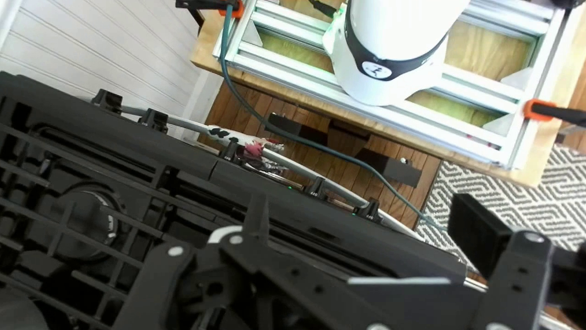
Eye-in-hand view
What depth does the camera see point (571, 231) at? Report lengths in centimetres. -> Around 114.2 cm.
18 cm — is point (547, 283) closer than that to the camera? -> Yes
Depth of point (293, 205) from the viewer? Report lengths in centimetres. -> Maybe 45.4 cm.
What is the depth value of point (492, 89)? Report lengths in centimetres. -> That's 52.5 cm.
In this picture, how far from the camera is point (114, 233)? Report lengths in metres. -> I'd estimate 0.508 m.
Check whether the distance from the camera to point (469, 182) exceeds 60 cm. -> Yes
